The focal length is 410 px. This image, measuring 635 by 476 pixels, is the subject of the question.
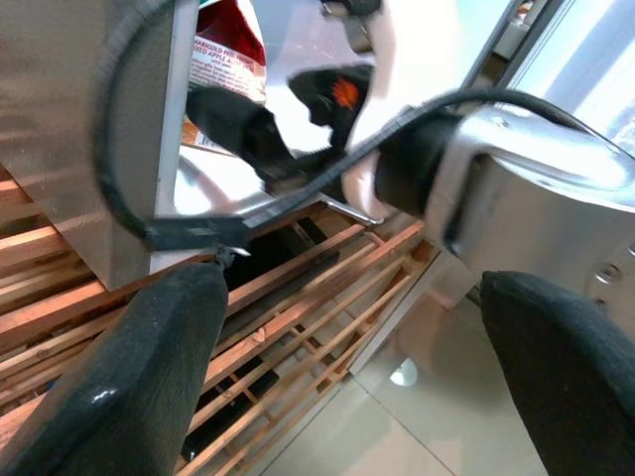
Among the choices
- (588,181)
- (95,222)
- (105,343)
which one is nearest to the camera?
(105,343)

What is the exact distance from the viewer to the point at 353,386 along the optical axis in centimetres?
91.1

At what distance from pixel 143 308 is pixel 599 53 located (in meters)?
0.430

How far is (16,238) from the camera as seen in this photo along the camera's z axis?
209mm

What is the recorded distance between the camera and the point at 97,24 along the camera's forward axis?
12.5 centimetres

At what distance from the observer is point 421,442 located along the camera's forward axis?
0.884m

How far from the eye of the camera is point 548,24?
0.349m

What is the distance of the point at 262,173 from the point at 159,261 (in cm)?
7.8

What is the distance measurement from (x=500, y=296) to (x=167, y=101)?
0.133 metres

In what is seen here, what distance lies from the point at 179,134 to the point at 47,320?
0.394 feet

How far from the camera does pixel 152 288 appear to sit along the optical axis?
78 millimetres

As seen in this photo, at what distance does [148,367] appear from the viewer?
0.060m

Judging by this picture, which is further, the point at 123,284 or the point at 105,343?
the point at 123,284

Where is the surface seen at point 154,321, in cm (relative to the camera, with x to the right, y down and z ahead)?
(-2.7, 1.3, 6.6)

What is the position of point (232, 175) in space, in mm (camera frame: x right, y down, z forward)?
(-52, -38, 240)

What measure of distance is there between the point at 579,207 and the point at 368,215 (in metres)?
0.085

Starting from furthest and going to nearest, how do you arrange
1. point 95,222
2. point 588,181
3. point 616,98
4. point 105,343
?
point 616,98 → point 95,222 → point 588,181 → point 105,343

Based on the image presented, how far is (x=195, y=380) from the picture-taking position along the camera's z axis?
0.085 meters

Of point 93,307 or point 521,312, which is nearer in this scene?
point 521,312

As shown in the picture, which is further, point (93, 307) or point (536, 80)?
point (536, 80)

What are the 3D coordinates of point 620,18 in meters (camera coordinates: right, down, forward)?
(0.246, -0.181, 0.329)

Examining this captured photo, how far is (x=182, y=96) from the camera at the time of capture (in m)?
0.156

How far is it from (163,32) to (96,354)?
0.114 metres
